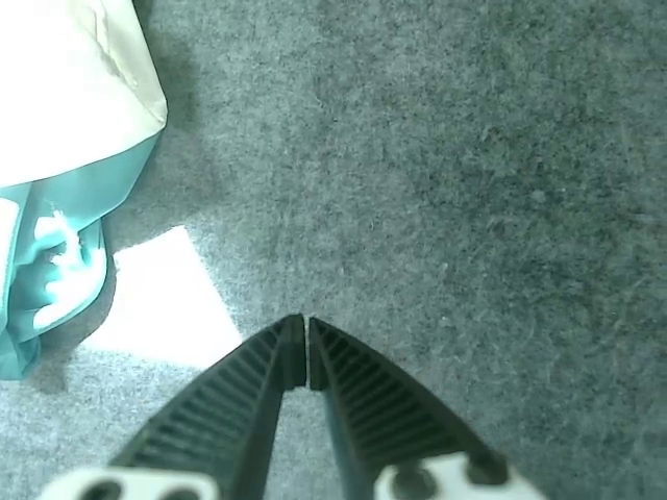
Query: What's the camera's distance to the cream shirt located at column 63, row 84?
[A] 183 millimeters [B] 109 millimeters [C] 307 millimeters [D] 514 millimeters
Result: A
Query: What's the camera's distance to the spot at pixel column 575, row 34?
[A] 239 millimeters [B] 441 millimeters
Result: A
Query: What's the camera's distance to the teal shirt located at column 57, row 251?
[A] 238 millimeters [B] 158 millimeters
Result: A
Query: What's the camera's distance to the spot at pixel column 519, row 248?
[A] 750 millimeters [B] 430 millimeters [C] 1308 millimeters [D] 247 millimeters
Result: D
Query: What's the camera's distance to the spot at pixel column 112, row 279?
[A] 362 millimeters [B] 259 millimeters
Result: B
Query: What's the camera's distance to the spot at pixel column 199, row 29?
[A] 248 millimeters [B] 1910 millimeters [C] 968 millimeters [D] 490 millimeters
Result: A
Query: Give the depth of the spot at pixel column 204, row 214 relative to the camera.
[A] 254 millimeters [B] 66 millimeters [C] 129 millimeters [D] 499 millimeters
Result: A
